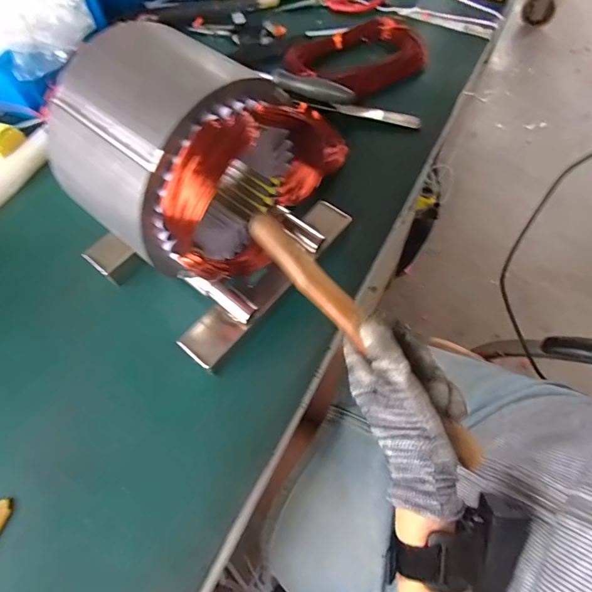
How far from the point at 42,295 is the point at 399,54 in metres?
0.510

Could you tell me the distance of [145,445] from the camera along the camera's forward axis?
0.350m

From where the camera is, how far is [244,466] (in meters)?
0.341

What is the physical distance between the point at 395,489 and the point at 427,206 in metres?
0.802

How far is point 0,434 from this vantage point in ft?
1.137

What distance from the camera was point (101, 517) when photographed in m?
0.314

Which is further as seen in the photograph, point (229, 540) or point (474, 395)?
point (474, 395)

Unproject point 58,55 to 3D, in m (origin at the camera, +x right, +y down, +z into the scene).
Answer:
(-0.269, -0.272, 0.459)

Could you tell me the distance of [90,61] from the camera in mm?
254

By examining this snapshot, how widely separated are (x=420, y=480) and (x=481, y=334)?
957mm

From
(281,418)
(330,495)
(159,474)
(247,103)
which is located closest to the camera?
(247,103)

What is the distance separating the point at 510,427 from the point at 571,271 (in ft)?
3.314

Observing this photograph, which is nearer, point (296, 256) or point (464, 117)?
point (296, 256)

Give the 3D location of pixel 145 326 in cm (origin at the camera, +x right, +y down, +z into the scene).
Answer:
(-15.0, 3.0, 40.3)

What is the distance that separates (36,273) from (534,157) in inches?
59.46

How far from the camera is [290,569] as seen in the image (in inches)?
17.57

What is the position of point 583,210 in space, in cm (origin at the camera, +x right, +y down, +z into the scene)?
(92.2, -27.4, 130.0)

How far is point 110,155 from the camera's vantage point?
0.248 m

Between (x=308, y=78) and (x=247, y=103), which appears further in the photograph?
(x=308, y=78)

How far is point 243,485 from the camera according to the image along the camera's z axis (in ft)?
1.085

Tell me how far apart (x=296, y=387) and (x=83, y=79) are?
0.290 meters

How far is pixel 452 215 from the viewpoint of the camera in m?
1.202

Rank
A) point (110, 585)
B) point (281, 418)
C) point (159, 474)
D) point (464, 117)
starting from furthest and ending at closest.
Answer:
1. point (464, 117)
2. point (281, 418)
3. point (159, 474)
4. point (110, 585)
